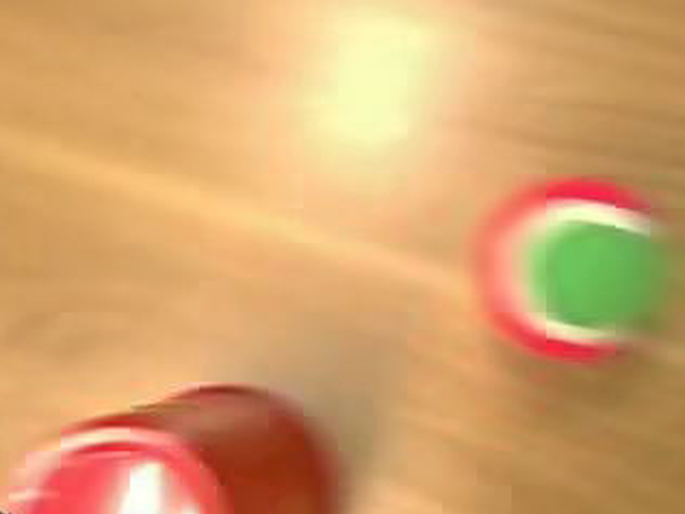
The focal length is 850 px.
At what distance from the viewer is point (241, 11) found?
377 mm

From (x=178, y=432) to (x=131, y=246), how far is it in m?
0.140

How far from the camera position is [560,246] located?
0.280m

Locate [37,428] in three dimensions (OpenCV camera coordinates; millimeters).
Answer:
(-123, 70, 353)

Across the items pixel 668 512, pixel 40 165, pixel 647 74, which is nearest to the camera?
pixel 668 512

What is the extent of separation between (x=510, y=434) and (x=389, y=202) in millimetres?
106

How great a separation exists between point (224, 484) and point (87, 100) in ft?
0.686

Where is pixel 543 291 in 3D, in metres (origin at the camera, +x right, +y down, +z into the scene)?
(0.068, 0.012, 0.281)

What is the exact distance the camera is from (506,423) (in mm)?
328

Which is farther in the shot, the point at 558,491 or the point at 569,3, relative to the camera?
the point at 569,3

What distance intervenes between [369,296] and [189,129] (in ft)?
0.348

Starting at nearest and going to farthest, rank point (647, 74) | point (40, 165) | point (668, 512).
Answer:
point (668, 512) < point (647, 74) < point (40, 165)

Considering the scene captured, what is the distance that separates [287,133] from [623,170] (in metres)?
0.141

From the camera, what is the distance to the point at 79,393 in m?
0.353

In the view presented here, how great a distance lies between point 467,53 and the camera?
360 millimetres

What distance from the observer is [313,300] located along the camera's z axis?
34.8 cm

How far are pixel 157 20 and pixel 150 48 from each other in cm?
1.3

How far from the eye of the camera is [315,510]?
31.5 cm

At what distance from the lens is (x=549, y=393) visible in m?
0.328

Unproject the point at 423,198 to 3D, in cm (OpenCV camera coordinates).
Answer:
(3.4, -2.4, 35.0)

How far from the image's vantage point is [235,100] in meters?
0.369

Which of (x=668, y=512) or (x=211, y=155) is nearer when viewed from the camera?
(x=668, y=512)
